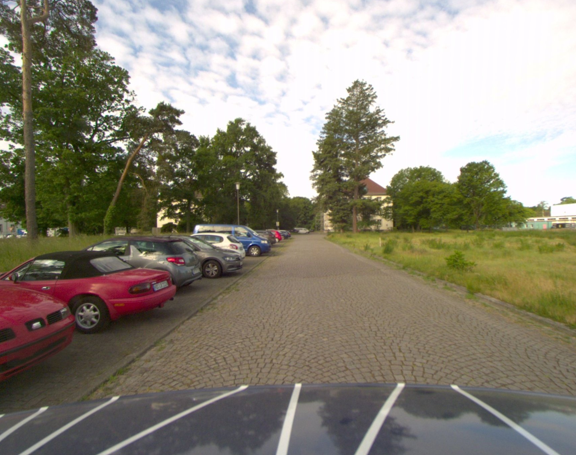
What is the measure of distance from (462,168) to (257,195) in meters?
39.2

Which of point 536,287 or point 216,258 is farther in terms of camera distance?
point 216,258

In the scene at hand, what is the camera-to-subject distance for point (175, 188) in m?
52.4

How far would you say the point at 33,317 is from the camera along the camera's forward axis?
3567 millimetres

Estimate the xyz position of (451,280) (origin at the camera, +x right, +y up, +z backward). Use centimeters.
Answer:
(466, -151, -847)

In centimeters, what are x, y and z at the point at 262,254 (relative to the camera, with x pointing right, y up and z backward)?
(-164, -176, -1985)

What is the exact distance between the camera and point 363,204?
5225 centimetres

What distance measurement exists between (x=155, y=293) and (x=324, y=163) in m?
55.3

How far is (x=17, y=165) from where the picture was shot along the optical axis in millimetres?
57390

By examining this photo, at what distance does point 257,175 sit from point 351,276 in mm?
67862

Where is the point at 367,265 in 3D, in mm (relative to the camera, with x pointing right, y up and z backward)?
(3601, -1723, -13544)

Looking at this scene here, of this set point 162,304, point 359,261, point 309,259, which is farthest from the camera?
point 309,259

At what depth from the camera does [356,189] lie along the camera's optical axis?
58110 mm

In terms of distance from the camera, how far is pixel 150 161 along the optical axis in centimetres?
4346

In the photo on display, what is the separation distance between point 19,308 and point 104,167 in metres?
44.9

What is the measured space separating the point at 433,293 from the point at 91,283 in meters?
7.70

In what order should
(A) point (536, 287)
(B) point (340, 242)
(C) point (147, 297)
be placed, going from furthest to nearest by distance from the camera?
(B) point (340, 242), (A) point (536, 287), (C) point (147, 297)

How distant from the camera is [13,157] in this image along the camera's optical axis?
183 ft

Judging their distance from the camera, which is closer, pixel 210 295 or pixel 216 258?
pixel 210 295

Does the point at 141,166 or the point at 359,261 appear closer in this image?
the point at 359,261

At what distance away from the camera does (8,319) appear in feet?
11.1

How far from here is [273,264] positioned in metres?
15.2

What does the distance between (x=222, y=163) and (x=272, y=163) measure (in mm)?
11105
